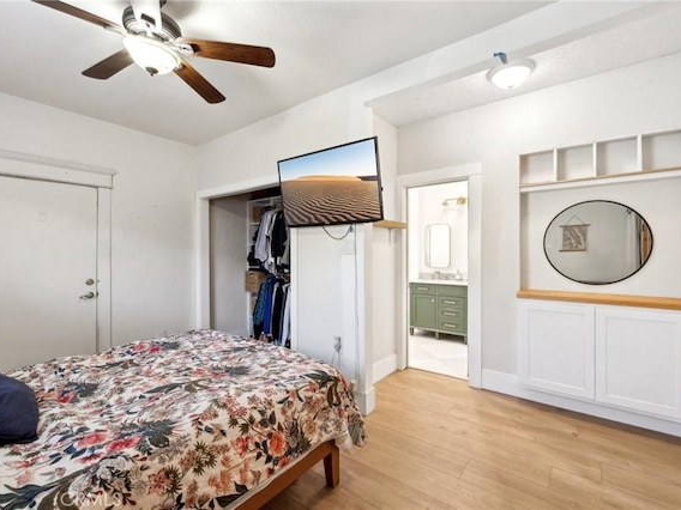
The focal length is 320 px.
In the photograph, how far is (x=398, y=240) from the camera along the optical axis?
3.36 m

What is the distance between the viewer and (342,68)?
227 centimetres

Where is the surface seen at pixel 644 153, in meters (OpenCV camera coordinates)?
(2.18, -0.73, 2.34)

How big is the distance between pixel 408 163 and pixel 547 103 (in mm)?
1216

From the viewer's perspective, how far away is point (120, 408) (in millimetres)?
1296

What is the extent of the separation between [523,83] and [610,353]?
6.92ft

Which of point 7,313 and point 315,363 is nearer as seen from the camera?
point 315,363

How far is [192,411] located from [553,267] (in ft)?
9.22

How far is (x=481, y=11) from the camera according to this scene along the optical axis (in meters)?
1.74

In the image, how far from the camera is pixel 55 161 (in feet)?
8.98

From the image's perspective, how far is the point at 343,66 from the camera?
7.34 feet

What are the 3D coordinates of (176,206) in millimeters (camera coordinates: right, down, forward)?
(-1912, -564, 3624)

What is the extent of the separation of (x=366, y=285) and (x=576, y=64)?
218 centimetres

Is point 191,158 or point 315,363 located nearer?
point 315,363

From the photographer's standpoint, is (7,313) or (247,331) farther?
(247,331)

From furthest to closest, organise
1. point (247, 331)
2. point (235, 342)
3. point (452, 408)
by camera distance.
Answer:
1. point (247, 331)
2. point (452, 408)
3. point (235, 342)

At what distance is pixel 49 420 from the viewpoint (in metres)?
1.17

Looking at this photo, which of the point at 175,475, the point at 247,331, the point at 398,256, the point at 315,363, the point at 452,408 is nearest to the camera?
the point at 175,475

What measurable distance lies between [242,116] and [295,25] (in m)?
1.39

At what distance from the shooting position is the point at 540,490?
165 cm

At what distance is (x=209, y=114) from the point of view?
116 inches

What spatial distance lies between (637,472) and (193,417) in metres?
2.34

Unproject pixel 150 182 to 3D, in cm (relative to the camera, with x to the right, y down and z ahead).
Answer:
(-209, -79, 340)
